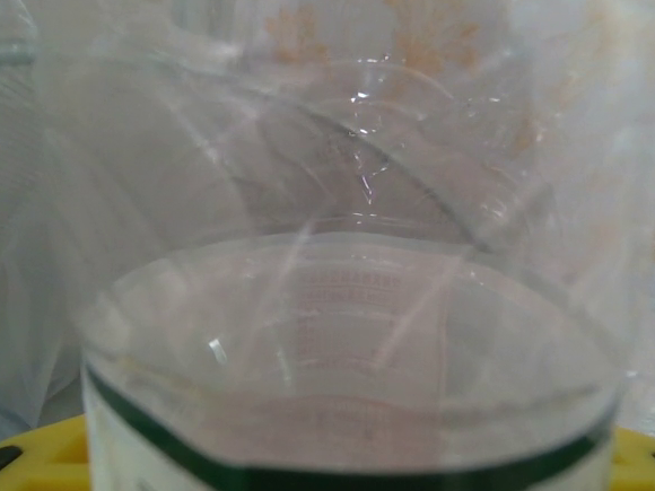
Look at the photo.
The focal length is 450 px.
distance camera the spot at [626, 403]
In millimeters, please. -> 261 mm
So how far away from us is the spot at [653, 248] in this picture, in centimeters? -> 20.6 cm
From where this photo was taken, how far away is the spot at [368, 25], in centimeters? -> 24.1 cm
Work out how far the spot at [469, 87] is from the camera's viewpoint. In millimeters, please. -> 223 mm
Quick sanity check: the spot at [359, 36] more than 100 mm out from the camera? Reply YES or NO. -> YES
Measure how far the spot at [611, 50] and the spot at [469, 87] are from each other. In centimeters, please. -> 6.3 cm
